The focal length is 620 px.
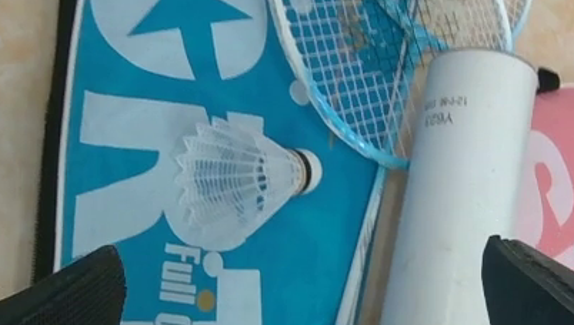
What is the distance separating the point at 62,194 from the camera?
0.302m

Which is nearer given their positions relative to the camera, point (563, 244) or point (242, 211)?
point (242, 211)

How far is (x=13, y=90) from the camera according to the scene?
0.317m

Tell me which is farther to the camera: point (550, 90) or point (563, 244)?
point (550, 90)

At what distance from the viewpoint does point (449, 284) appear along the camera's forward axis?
31.4 cm

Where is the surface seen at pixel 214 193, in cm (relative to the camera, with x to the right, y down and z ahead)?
(-3.9, 1.7, 33.7)

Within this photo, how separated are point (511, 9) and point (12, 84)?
1.248 ft

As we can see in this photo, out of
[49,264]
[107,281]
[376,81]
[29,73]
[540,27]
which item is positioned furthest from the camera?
[540,27]

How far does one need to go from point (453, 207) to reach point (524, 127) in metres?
0.069

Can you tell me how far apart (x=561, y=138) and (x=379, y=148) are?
6.41 inches

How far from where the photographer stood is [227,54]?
35.6 cm

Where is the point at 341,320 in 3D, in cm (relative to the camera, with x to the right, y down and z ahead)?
(3.2, 9.1, 35.2)

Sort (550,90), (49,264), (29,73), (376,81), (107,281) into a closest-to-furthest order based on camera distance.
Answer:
(107,281), (49,264), (29,73), (376,81), (550,90)

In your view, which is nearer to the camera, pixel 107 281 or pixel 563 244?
pixel 107 281

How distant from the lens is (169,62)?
33.8 cm

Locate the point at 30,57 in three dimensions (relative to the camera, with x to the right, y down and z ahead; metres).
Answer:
(-0.132, -0.054, 0.324)

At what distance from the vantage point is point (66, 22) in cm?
32.5

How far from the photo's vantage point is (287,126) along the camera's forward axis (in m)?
0.366

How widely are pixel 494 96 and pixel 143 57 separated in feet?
0.631

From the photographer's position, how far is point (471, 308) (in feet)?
1.016

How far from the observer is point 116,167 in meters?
0.317

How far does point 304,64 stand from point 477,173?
0.120m

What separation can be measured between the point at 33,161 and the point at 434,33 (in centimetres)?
27.7
